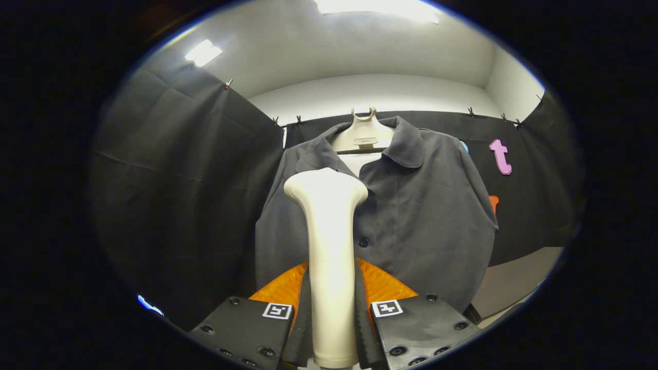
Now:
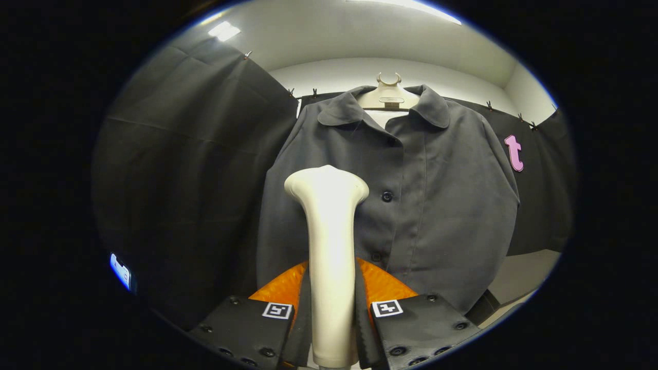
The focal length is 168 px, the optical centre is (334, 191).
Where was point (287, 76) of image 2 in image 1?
[270, 102]
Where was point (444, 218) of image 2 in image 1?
[419, 256]
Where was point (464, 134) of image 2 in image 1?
[439, 170]
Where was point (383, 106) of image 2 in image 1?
[357, 148]
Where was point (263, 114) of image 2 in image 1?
[249, 148]
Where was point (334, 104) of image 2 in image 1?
[311, 149]
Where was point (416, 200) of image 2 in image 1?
[390, 243]
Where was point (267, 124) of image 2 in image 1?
[254, 157]
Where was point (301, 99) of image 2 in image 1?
[286, 128]
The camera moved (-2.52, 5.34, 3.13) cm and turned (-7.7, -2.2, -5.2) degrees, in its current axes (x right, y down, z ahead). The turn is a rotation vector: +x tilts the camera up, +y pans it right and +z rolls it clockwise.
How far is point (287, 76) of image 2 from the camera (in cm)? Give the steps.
Match in image 1: (270, 102)
Lens distortion: too large to triangulate
Depth by eye ≈ 188.9 cm
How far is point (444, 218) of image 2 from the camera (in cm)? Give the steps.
Match in image 1: (419, 256)
Lens distortion: too large to triangulate
Depth by eye ≈ 19.7 cm
